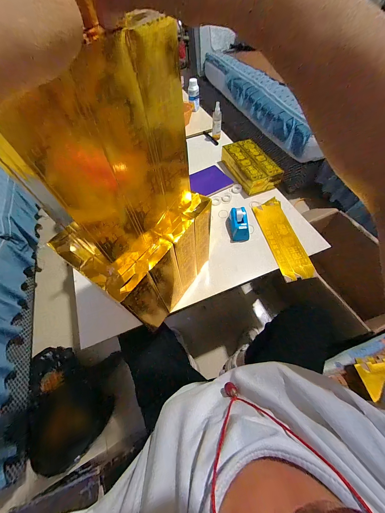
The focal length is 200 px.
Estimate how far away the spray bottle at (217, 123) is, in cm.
93.5
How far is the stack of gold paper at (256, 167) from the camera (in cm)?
80.7
